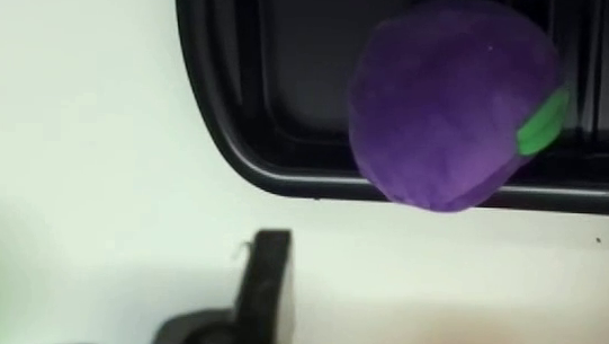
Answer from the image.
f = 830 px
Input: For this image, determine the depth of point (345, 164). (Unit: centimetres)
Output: Point (345, 164) sits 35.0cm from the camera.
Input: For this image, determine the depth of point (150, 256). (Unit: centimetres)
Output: Point (150, 256) sits 41.8cm from the camera.
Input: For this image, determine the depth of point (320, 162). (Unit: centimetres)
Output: Point (320, 162) sits 35.3cm from the camera.
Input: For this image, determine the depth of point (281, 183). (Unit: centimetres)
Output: Point (281, 183) sits 35.5cm from the camera.
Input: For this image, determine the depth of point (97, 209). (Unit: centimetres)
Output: Point (97, 209) sits 41.9cm from the camera.
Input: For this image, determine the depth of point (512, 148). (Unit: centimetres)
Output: Point (512, 148) sits 28.5cm from the camera.
